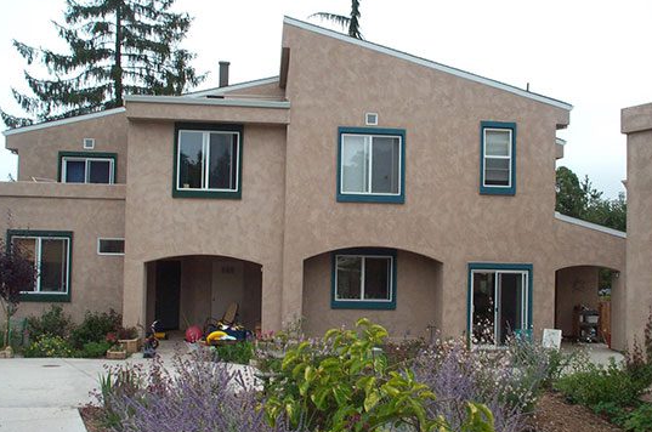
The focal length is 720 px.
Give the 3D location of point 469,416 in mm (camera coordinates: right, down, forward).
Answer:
(744, 1044, 3754)

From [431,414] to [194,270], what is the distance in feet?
50.5

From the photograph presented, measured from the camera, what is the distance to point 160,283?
21.5 meters

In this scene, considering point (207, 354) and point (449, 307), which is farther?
point (449, 307)

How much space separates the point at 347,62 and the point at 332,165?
102 inches

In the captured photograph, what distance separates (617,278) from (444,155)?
5899 millimetres

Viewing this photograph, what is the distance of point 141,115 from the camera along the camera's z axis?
17.4m

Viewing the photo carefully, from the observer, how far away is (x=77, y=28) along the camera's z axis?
33176 mm

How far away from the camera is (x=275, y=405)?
466cm

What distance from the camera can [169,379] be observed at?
762cm

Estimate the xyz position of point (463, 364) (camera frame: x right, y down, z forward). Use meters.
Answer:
(1.58, 1.71, 8.32)

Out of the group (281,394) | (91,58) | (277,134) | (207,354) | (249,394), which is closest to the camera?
(281,394)

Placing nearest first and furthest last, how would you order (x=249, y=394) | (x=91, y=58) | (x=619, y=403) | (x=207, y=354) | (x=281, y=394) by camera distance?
(x=281, y=394) < (x=249, y=394) < (x=207, y=354) < (x=619, y=403) < (x=91, y=58)

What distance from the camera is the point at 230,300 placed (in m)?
21.2

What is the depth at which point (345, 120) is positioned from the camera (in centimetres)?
1783

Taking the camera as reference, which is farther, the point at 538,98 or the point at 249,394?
the point at 538,98

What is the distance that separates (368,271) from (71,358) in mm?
7659

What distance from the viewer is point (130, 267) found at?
17572 mm

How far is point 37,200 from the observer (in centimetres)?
1831

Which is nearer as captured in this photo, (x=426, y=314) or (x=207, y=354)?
(x=207, y=354)

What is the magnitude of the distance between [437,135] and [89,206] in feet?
29.7

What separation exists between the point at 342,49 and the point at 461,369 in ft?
37.8

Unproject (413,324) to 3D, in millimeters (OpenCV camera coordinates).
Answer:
(2268, 2821, 18750)
